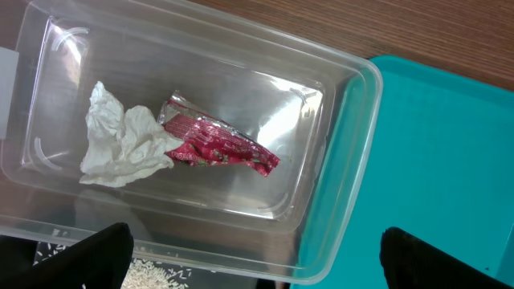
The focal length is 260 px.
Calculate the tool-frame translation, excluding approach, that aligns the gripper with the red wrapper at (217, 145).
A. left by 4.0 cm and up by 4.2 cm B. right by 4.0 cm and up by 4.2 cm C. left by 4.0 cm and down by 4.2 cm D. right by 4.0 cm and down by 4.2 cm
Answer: C
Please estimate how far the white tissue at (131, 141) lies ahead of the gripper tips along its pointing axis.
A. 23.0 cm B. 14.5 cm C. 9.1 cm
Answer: B
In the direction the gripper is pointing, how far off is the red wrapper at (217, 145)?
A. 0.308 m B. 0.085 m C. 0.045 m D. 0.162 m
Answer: D
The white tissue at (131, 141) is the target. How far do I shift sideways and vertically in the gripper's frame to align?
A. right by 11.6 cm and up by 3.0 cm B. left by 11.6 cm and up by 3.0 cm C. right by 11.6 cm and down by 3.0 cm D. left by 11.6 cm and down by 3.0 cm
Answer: D
